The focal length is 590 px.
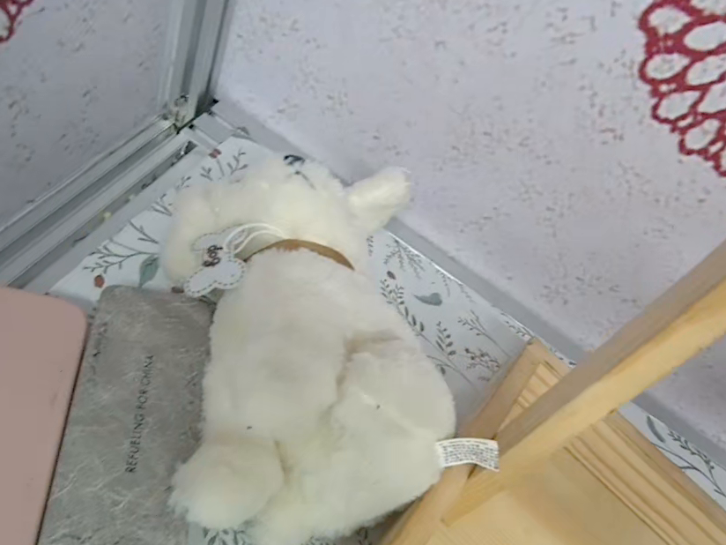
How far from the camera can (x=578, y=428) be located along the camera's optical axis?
27.4 cm

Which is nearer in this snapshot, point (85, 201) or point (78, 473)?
point (78, 473)

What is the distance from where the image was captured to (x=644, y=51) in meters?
0.42

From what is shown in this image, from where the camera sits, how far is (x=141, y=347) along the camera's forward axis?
0.32 m

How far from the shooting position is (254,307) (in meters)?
0.29

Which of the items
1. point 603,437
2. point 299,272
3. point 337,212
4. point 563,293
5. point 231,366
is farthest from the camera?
point 563,293

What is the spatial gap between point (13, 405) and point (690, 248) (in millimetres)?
474

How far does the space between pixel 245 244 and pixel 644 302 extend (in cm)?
35.6

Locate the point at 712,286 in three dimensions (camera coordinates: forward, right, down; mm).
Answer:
(218, 128, 6)

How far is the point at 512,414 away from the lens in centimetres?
38.0

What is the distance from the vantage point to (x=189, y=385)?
12.56 inches

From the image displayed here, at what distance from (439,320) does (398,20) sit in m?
0.22

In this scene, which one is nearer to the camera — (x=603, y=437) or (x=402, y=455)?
(x=402, y=455)

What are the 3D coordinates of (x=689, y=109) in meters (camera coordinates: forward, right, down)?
(0.423, 0.224, -0.102)

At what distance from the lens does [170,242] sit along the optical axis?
36.1 centimetres

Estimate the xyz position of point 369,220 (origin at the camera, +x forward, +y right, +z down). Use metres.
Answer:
(0.430, 0.003, -0.032)

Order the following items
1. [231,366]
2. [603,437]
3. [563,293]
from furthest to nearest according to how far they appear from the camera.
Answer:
[563,293], [603,437], [231,366]

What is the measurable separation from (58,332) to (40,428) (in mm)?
54

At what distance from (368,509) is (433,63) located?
1.069ft

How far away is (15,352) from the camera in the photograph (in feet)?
0.99

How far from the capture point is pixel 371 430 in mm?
266

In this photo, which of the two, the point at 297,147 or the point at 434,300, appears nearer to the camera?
the point at 434,300

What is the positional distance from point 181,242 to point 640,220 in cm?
34.8
